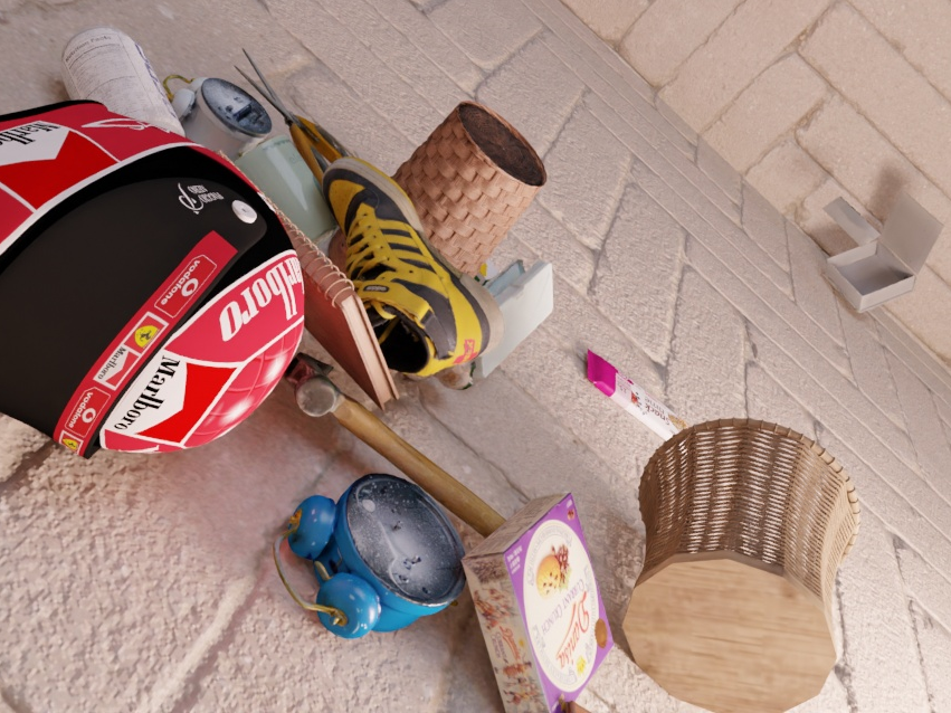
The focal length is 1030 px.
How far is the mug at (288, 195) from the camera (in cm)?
102.3
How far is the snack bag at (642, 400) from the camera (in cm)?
134.8
